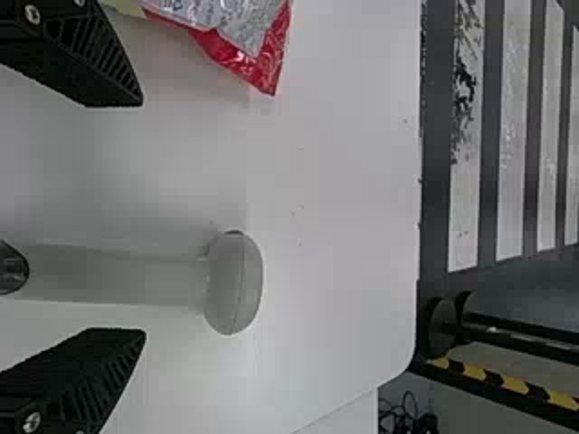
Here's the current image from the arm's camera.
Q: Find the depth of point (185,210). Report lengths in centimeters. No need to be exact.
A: Looking through the camera, point (185,210) is about 29 centimeters away.
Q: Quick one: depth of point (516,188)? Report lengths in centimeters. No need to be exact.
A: The camera is separated from point (516,188) by 297 centimeters.
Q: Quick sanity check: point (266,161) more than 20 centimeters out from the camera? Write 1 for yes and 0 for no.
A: 1
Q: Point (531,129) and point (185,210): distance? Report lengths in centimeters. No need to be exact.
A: Taking depth into account, point (531,129) and point (185,210) are 356 centimeters apart.
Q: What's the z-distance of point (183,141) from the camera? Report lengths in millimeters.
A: In this image, the depth of point (183,141) is roughly 288 millimeters.
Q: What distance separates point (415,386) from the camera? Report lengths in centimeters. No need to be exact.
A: Along the camera's viewing axis, point (415,386) is 204 centimeters out.
